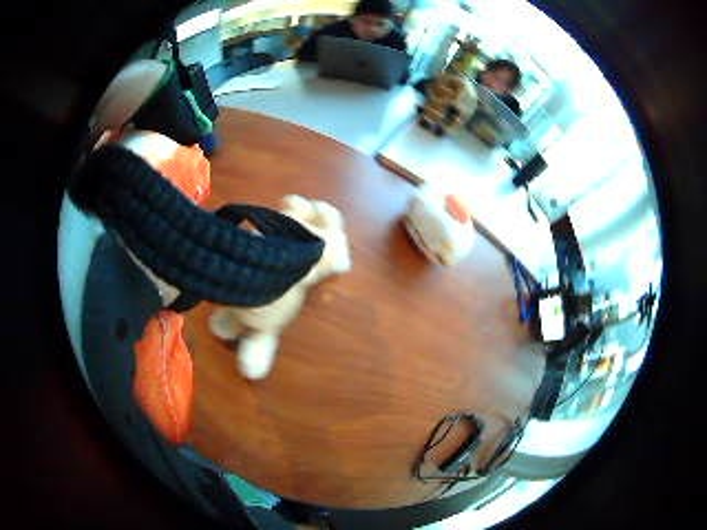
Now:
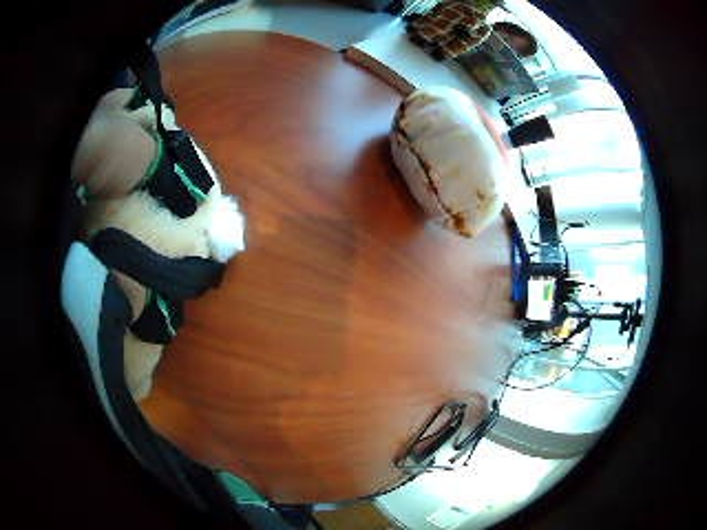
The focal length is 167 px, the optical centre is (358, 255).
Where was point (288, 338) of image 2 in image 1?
[365, 314]
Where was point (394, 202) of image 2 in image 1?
[417, 254]
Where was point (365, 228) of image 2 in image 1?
[403, 266]
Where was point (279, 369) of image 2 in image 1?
[357, 331]
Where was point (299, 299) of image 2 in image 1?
[372, 295]
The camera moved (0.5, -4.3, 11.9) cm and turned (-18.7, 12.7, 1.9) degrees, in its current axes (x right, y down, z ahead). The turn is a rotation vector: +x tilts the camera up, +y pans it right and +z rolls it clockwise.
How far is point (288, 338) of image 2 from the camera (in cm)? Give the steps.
In image 1: (365, 314)
Lens distortion: too large to triangulate
Estimated depth ~ 8.6 cm
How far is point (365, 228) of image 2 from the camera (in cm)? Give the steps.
In image 1: (403, 266)
Lens distortion: small
Without the rotation = (403, 266) rotated by (18.7, -12.7, -1.9) degrees = (365, 210)
Parallax in y = 210 - 228 = -18 px
Pixels from centre = 210 - 255 = -45 px
Depth = (focal length * move down - pixels from centre * move ahead) / parallax = (167 * (-4.3) - (-45) * 11.9) / (-18) = (-718.1 - (-535.5)) / (-18) = -182.6 / (-18) = 10.1 cm
